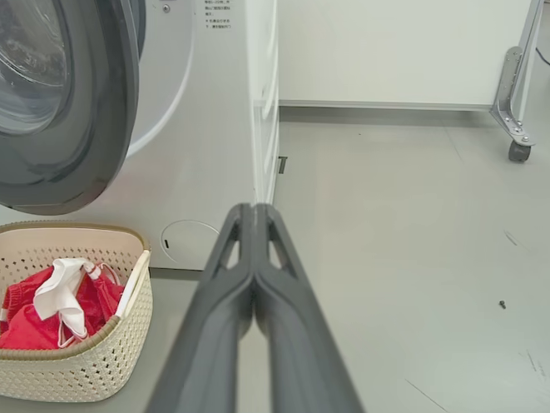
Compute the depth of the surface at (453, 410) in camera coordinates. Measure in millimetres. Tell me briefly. The surface at (453, 410) lies at roughly 543 millimetres from the camera.
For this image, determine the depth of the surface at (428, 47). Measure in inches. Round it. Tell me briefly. The surface at (428, 47) appears at a camera distance of 40 inches.
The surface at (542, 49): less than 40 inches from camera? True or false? False.
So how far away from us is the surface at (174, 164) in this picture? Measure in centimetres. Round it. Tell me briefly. Looking through the camera, the surface at (174, 164) is about 55 centimetres away.
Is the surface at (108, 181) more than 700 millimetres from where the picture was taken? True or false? False.
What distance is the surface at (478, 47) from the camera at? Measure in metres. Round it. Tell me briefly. The distance from the camera to the surface at (478, 47) is 1.00 metres.
